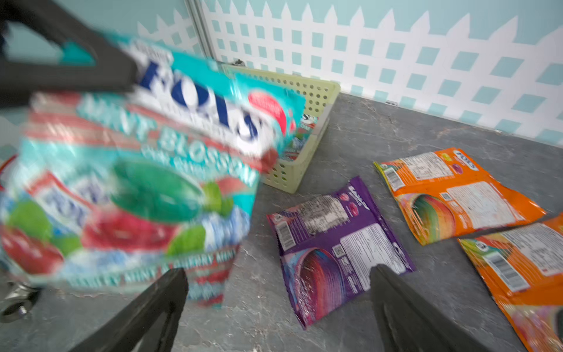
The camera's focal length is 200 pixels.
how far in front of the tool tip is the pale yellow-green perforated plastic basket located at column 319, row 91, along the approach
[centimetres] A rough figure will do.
36 cm
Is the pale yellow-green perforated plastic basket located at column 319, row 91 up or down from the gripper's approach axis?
up
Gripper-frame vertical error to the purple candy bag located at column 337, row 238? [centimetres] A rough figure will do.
down by 10 cm
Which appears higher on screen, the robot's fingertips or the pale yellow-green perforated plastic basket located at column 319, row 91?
the pale yellow-green perforated plastic basket located at column 319, row 91
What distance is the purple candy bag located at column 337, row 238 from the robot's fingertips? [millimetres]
183 mm
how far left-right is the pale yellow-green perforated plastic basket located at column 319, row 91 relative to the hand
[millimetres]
right by 83 mm
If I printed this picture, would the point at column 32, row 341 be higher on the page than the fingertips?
no
